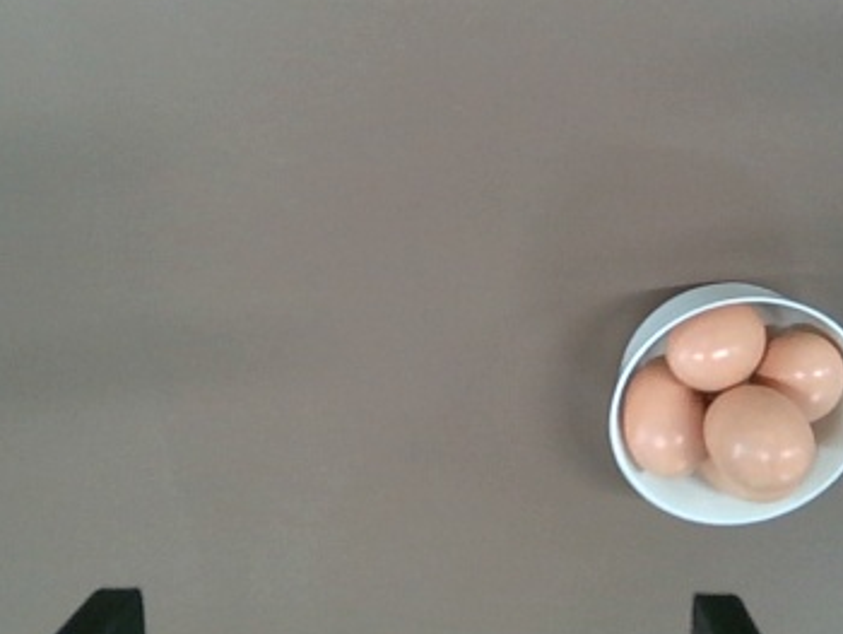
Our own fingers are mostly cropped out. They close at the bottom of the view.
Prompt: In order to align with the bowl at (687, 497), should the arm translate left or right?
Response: Right.

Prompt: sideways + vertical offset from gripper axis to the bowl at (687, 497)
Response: Right 0.109 metres; down 0.080 metres.

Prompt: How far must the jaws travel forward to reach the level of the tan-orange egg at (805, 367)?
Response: 0.256 metres.

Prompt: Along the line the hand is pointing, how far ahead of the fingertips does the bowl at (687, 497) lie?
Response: 0.274 metres.

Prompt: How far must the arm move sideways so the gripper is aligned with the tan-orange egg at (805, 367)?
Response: Right 0.157 metres.

